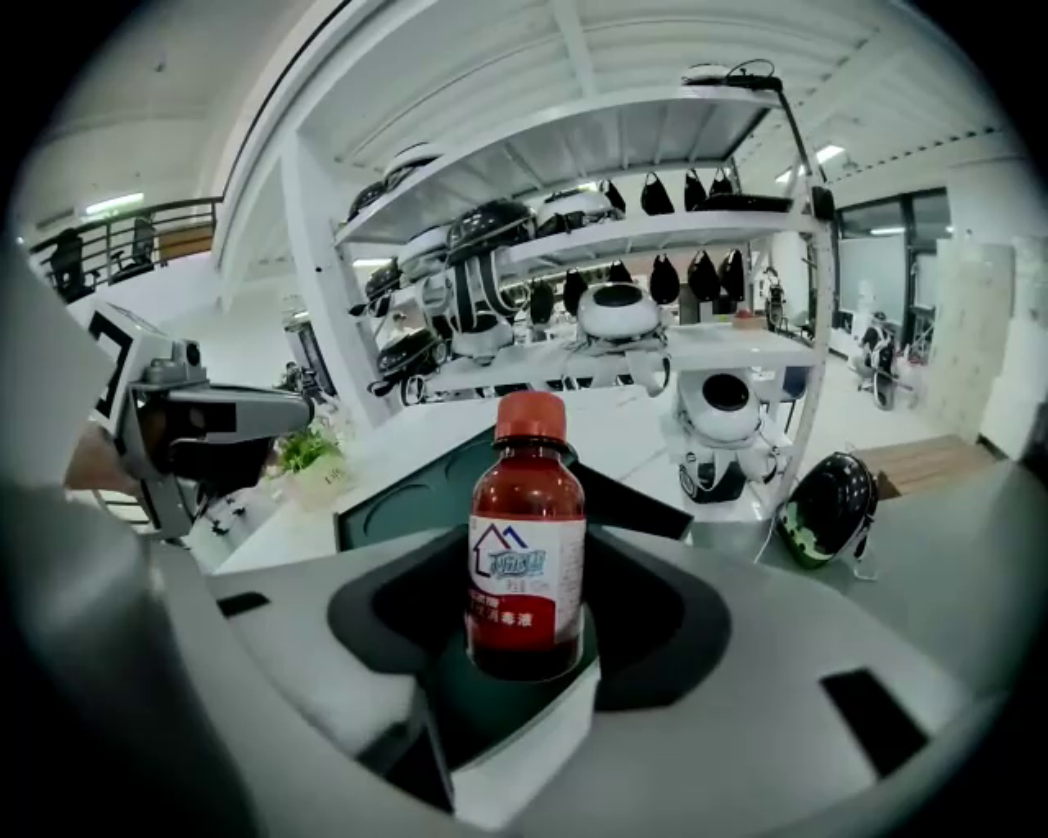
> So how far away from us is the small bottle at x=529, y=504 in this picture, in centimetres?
About 9.3 centimetres.
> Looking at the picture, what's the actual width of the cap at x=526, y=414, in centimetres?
About 2.0 centimetres.
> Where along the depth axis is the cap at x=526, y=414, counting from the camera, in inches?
About 4.2 inches.
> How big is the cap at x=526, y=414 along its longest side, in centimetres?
About 3.1 centimetres.
